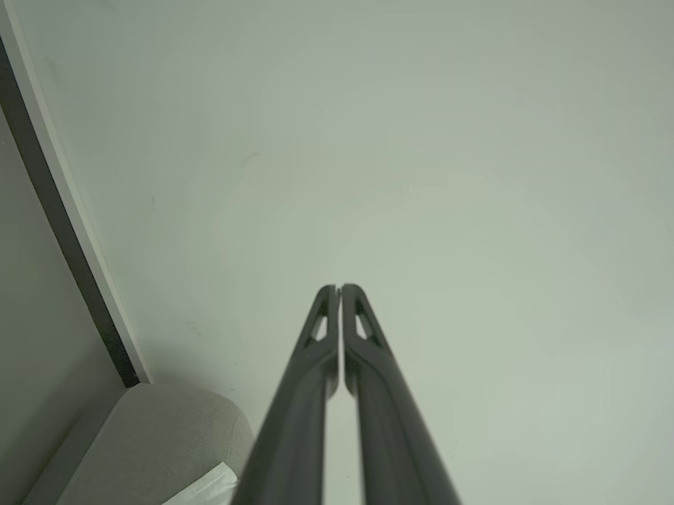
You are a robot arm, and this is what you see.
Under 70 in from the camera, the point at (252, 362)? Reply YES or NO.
YES

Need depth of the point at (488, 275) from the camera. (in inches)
25.9 in

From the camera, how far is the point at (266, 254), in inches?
25.1 in

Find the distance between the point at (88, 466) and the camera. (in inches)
19.9 in

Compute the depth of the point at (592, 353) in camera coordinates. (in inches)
29.4 in

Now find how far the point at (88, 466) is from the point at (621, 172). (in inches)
38.3 in

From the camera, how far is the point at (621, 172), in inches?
22.0 in

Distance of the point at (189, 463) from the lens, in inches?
20.7 in

